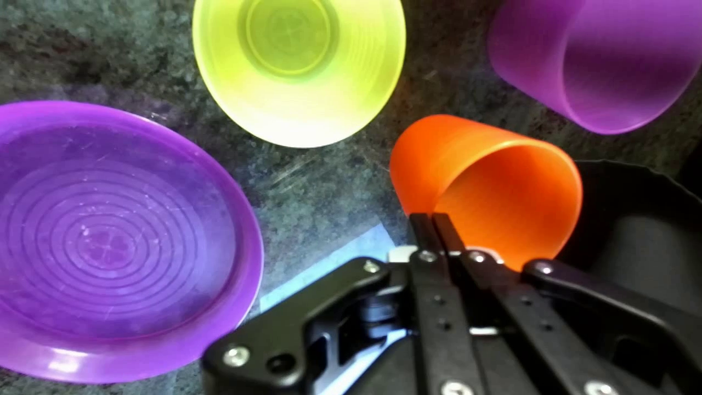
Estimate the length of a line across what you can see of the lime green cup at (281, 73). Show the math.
Physical size ≈ 7.3 cm
Edge pixels: (201, 73), (399, 73)
Apparent size = 399 - 201 = 198 px
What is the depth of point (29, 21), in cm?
19.3
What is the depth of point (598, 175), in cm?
30.6
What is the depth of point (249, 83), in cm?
19.8
